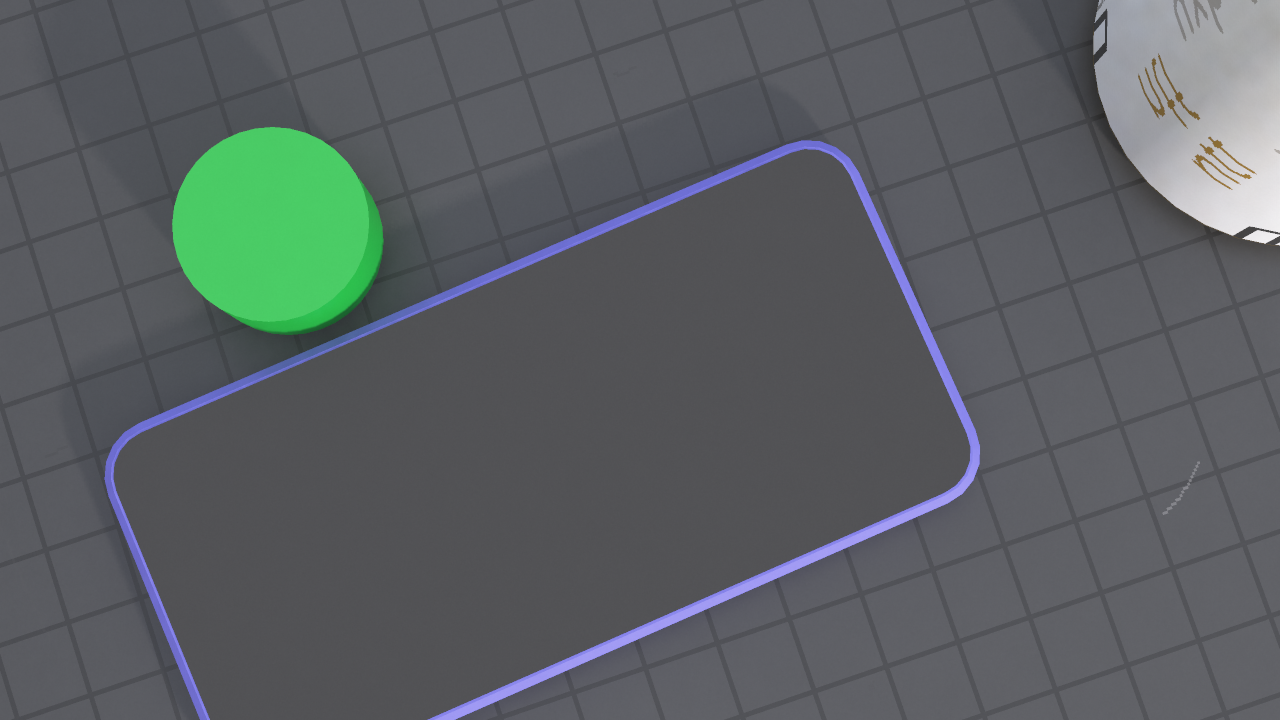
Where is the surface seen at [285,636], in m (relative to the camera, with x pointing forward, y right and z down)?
(0.382, -0.064, 0.050)

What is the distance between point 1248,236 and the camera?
390 millimetres

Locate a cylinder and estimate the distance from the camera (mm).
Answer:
(278, 231), 377 mm

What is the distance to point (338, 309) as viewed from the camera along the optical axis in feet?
1.27

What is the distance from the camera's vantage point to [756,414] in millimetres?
386

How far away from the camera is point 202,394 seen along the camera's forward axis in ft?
1.29

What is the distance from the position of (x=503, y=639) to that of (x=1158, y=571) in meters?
0.12

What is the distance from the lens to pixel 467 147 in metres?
0.40

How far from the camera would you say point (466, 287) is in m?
0.39

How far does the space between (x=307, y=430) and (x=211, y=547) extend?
0.03m

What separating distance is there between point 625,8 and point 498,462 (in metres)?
0.09

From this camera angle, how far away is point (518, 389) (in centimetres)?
38.7

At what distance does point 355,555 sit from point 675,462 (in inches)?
2.38

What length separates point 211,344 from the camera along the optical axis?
1.298ft

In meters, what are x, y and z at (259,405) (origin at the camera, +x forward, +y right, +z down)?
(0.386, -0.070, 0.008)
